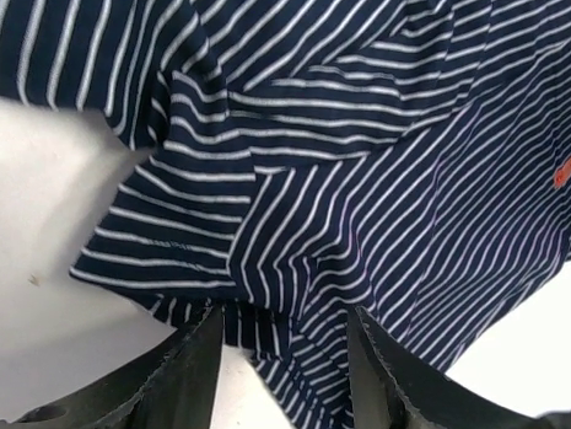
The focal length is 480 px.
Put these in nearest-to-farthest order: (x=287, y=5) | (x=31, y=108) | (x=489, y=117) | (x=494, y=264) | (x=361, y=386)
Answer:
1. (x=361, y=386)
2. (x=31, y=108)
3. (x=287, y=5)
4. (x=489, y=117)
5. (x=494, y=264)

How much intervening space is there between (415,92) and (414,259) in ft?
0.246

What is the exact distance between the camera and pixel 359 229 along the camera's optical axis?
0.624 ft

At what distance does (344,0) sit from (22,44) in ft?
0.320

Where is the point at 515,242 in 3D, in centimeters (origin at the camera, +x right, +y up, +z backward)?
(12.7, -1.6, -25.6)

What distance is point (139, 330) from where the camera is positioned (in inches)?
6.19

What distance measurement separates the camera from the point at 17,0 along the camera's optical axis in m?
0.115

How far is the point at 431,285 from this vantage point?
22.9 cm

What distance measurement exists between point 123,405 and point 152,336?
3.44 inches

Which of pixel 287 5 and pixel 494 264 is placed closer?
pixel 287 5

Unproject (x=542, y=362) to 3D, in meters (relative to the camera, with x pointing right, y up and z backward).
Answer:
(0.181, -0.104, -0.321)

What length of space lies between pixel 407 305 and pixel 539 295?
0.432 feet

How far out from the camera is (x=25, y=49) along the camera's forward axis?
118 mm

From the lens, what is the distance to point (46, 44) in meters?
0.119

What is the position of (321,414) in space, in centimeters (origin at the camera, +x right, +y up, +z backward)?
(1.6, -8.9, -20.8)

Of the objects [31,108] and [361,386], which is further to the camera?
[31,108]

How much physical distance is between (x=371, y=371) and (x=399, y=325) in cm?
13.8

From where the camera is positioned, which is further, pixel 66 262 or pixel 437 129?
pixel 437 129

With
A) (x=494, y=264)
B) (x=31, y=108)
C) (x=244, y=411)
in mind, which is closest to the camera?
(x=31, y=108)

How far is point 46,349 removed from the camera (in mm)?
143

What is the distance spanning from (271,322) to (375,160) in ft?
0.243

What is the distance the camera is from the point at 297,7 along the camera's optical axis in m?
0.151

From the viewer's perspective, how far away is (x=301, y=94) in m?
0.161
